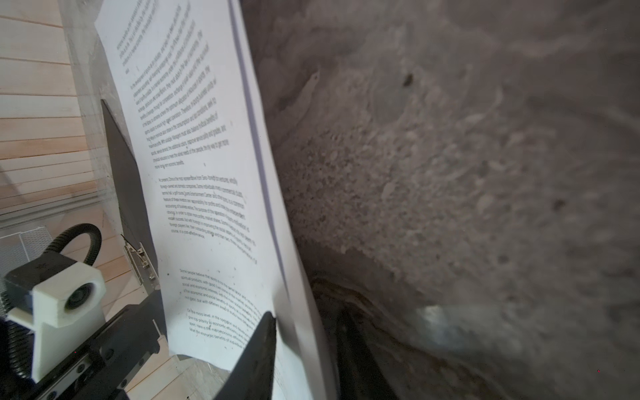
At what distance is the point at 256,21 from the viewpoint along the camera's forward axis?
0.078m

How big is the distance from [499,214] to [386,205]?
2.6 centimetres

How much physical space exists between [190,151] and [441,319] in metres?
0.132

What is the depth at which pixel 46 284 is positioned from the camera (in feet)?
0.511

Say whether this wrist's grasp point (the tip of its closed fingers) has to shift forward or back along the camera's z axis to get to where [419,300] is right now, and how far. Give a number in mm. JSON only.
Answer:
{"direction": "back", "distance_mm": 25}

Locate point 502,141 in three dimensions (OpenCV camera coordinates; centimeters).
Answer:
(4.1, -1.1, 4.6)

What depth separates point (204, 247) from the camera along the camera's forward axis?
0.495 ft

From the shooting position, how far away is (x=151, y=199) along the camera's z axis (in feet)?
0.650

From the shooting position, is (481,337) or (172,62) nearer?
(481,337)

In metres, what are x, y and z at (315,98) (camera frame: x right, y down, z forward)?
(0.003, -0.030, 0.072)

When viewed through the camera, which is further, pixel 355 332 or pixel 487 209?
pixel 355 332

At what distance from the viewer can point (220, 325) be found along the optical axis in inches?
6.81

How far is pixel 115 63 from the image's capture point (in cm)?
16.8

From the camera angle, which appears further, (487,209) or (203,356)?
(203,356)

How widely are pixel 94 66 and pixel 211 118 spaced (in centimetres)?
26.0

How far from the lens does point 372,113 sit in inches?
2.43

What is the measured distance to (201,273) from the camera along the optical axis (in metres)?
0.167

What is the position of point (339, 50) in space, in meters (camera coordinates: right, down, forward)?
(0.010, -0.038, 0.062)

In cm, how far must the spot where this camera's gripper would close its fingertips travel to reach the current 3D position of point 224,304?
8.5

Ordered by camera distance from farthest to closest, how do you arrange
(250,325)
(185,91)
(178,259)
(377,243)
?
1. (178,259)
2. (250,325)
3. (185,91)
4. (377,243)

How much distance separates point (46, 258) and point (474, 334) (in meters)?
0.269

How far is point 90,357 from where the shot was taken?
0.196 metres

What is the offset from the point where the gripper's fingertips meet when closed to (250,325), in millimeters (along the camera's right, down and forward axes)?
(-33, 26, 45)

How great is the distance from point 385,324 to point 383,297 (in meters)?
0.011

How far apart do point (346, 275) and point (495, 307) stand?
0.146ft

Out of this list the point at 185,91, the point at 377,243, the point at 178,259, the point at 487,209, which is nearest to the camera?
the point at 487,209

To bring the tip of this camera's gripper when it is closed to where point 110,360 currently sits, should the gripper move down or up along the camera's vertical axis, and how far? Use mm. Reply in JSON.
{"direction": "down", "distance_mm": 88}
